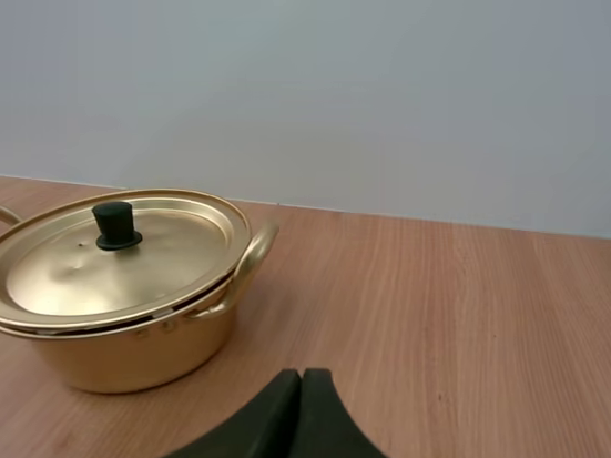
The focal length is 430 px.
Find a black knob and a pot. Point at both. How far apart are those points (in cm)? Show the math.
Black knob: at (114, 215), depth ≈ 26.4 cm
Pot: at (122, 285), depth ≈ 24.8 cm
Offset in the image plane ≈ 4.5 cm
Depth offset = 26.4 - 24.8 = 1.6 cm
Total distance = sqrt(offset in the image plane^2 + depth offset^2) = sqrt(4.5^2 + 1.6^2) = 4.8 cm
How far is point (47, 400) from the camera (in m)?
0.27
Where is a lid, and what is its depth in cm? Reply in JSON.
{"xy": [110, 260], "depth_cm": 26.4}
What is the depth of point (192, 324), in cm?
25.6
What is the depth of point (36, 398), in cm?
26.7
